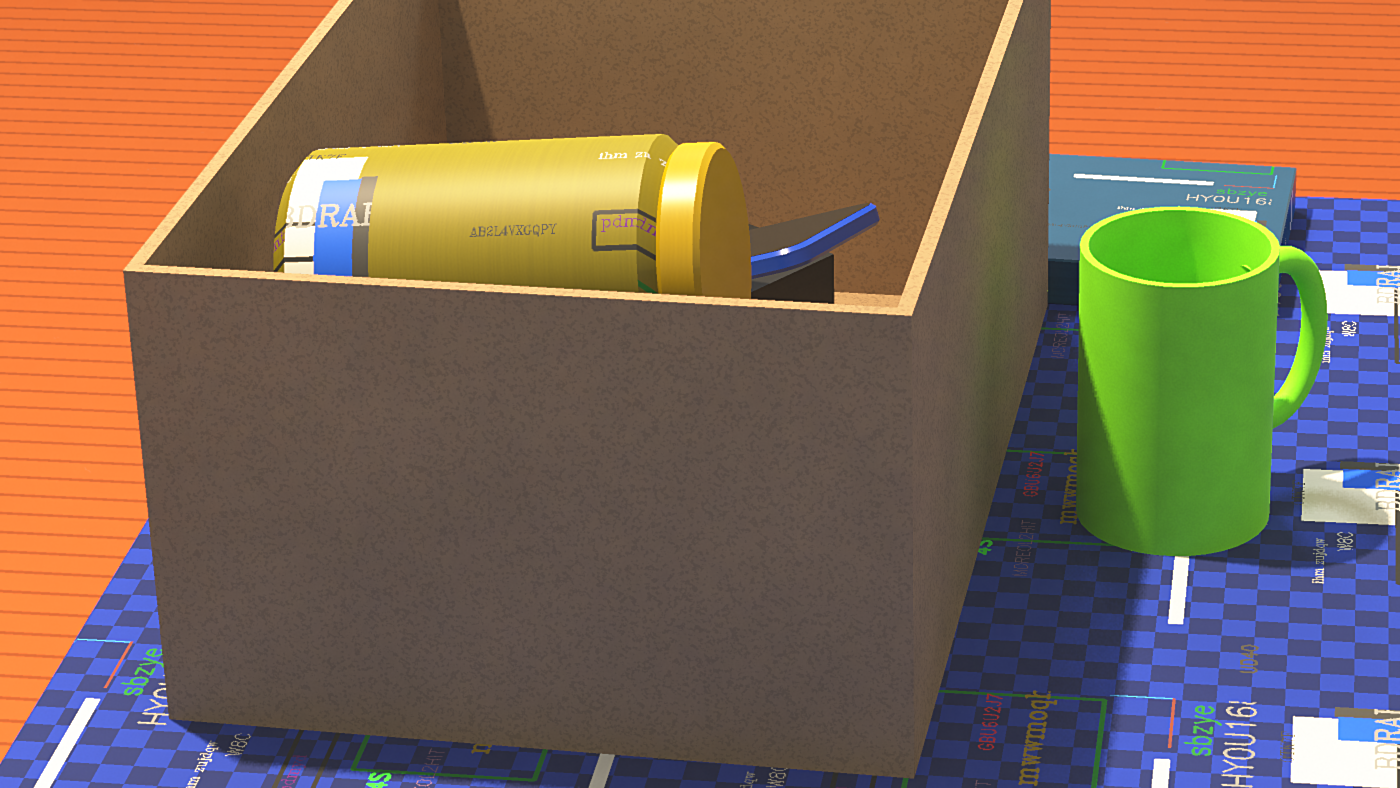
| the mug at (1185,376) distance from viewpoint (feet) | 4.6 |
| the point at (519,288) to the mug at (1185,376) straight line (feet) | 0.9 |
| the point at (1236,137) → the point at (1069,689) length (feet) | 7.6 |
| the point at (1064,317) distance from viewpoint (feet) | 5.3 |
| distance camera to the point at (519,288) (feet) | 4.1 |
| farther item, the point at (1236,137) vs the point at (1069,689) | point at (1236,137) |
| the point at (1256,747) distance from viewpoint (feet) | 4.3 |
